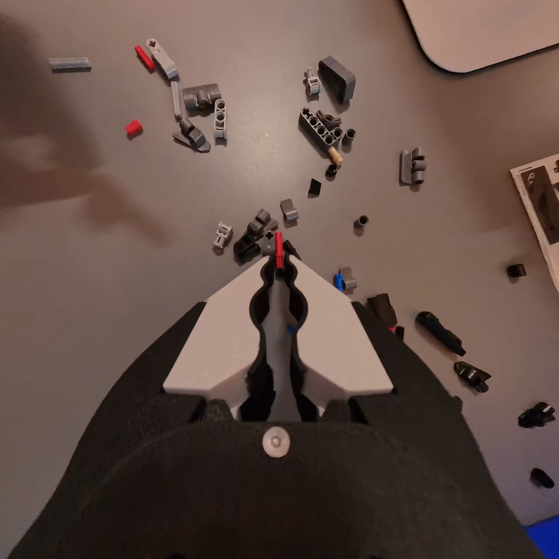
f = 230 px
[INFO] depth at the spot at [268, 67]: 16.4 cm
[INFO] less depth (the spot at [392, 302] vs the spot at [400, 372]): the spot at [400, 372]
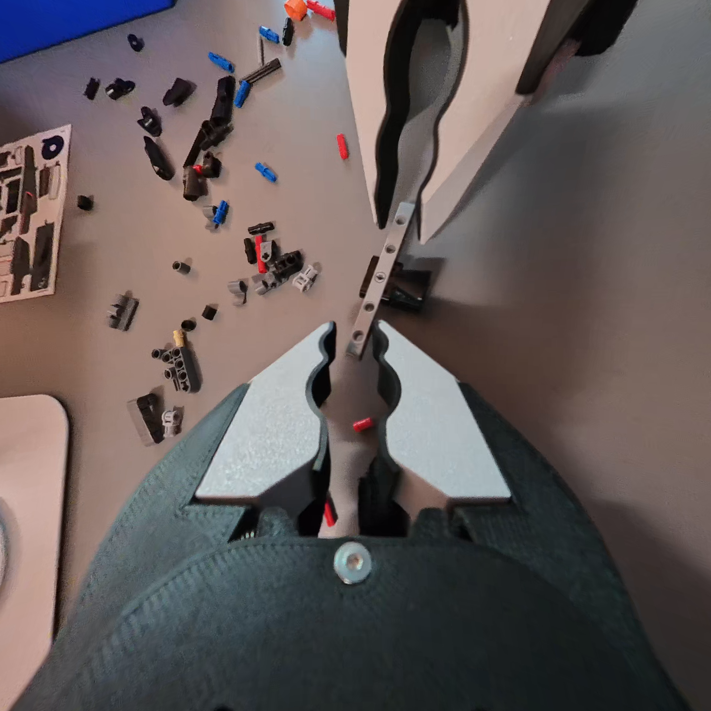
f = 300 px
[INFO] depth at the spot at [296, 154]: 19.4 cm
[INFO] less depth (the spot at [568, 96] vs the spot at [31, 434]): the spot at [568, 96]
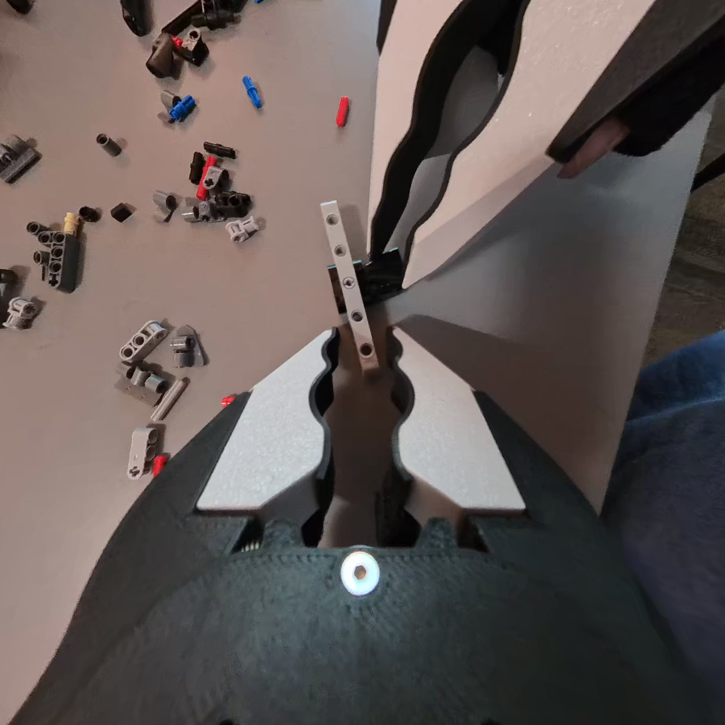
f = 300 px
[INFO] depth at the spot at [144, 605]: 4.9 cm
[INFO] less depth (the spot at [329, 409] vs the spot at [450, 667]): the spot at [450, 667]
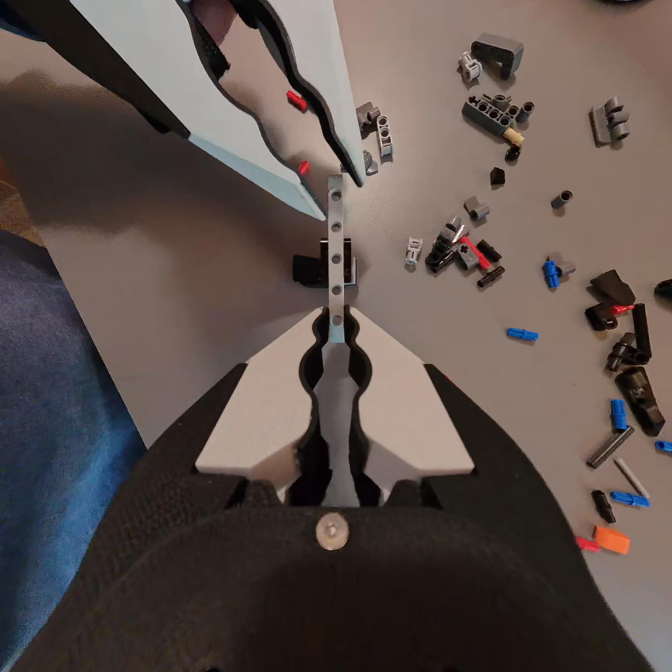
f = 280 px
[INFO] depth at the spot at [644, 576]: 15.5 cm
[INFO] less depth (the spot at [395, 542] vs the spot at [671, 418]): the spot at [395, 542]
